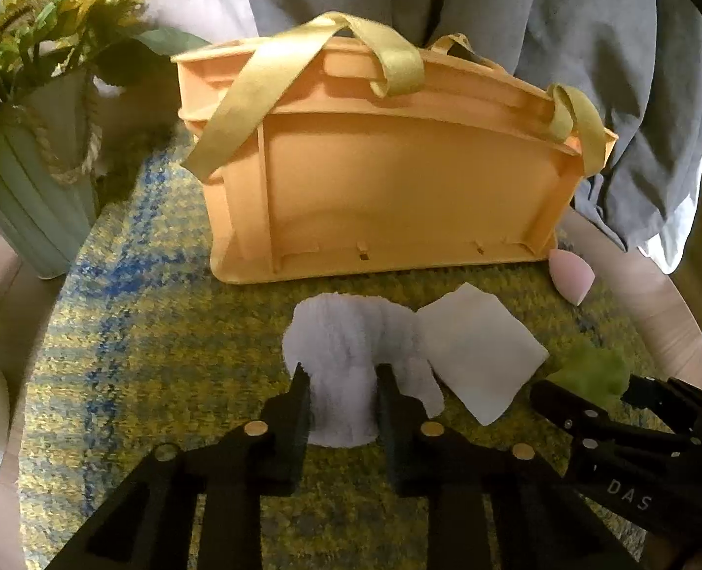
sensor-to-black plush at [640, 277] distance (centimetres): No black plush visible.
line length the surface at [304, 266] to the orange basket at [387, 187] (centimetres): 7
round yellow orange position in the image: Can't see any round yellow orange.
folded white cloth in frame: Yes.
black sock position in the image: No black sock visible.
